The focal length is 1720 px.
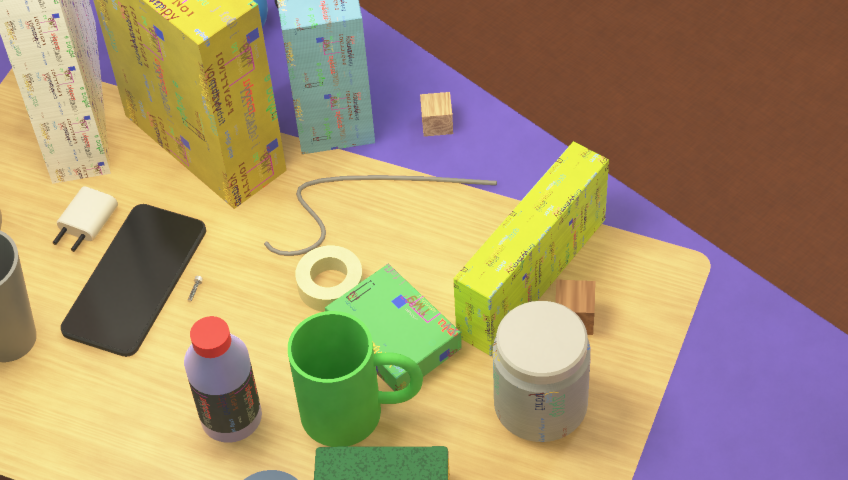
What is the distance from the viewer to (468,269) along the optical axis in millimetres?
1376

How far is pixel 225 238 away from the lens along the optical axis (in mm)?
1512

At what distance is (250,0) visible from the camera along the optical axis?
1.388 meters

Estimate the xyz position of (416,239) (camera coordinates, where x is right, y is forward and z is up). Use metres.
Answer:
(-0.007, 1.502, 0.000)

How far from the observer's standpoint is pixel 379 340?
4.620 feet

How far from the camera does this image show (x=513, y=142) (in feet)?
5.135

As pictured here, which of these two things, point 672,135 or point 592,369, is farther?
point 672,135

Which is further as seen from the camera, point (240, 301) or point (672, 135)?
point (672, 135)

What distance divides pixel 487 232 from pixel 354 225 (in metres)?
0.118

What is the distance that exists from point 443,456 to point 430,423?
0.224 feet

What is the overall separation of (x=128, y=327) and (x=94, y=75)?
262mm

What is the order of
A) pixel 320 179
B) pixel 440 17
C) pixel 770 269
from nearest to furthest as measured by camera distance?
pixel 320 179 < pixel 770 269 < pixel 440 17

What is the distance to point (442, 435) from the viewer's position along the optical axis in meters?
1.382

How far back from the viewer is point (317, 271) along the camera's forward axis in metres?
1.480

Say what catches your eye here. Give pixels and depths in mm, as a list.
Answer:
- box (199, 87): 1416 mm

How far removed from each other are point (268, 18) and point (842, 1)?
1.207 metres

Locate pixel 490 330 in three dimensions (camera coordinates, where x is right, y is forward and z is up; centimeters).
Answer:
(5.4, 139.3, -7.3)

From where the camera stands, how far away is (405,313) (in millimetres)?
1423
